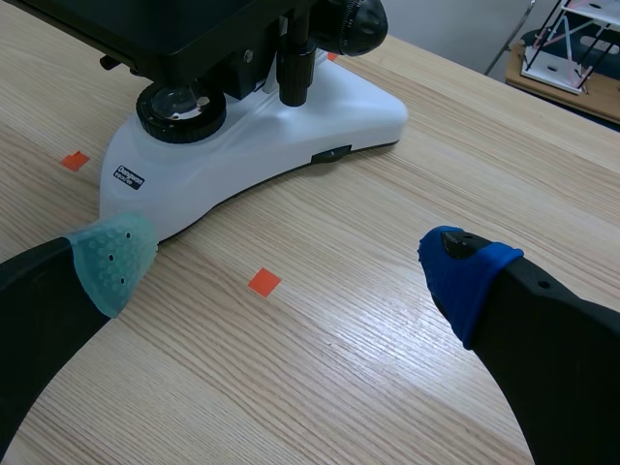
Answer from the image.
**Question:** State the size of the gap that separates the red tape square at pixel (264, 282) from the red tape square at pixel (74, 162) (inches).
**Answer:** 8

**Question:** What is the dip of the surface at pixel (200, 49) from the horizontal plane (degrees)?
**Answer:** 85

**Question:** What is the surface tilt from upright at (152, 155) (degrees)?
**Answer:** 60

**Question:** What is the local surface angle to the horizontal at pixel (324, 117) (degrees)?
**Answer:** 22

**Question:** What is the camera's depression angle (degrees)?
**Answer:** 58

